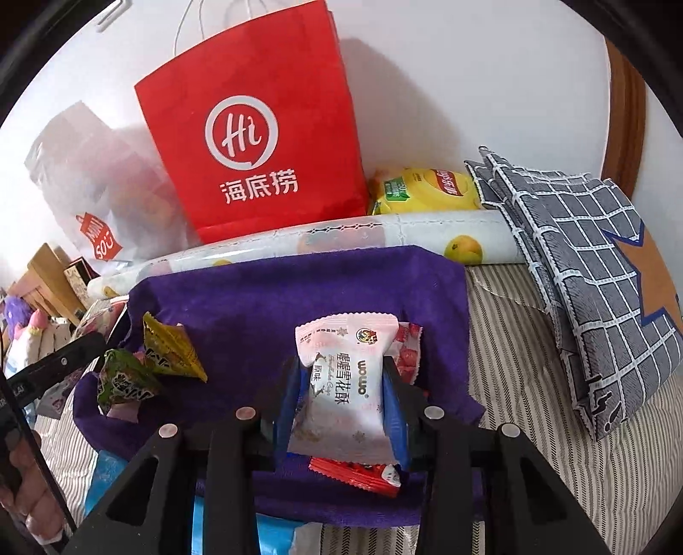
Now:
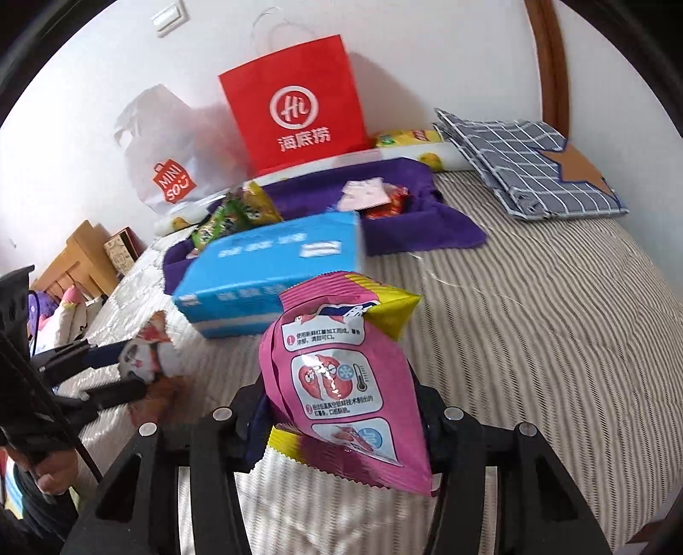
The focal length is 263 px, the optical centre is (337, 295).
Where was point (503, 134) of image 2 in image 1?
[571, 201]
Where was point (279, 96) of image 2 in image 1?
[218, 115]
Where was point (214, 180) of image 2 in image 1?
[142, 241]
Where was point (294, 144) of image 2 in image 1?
[244, 195]
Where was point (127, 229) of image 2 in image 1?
[82, 259]
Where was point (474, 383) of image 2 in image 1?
out of view
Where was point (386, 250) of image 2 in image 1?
hidden
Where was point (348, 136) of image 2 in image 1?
[328, 184]
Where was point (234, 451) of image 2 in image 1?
on the gripper
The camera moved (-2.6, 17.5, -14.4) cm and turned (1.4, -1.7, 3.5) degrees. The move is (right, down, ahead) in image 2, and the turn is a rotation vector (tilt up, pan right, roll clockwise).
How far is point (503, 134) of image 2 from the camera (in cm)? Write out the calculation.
Match in image 1: (571, 201)
Lens distortion: too large to triangulate
Depth ≈ 34.8 cm
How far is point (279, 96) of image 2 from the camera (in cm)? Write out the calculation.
Match in image 1: (218, 115)
Lens distortion: too large to triangulate
Depth ≈ 35.0 cm
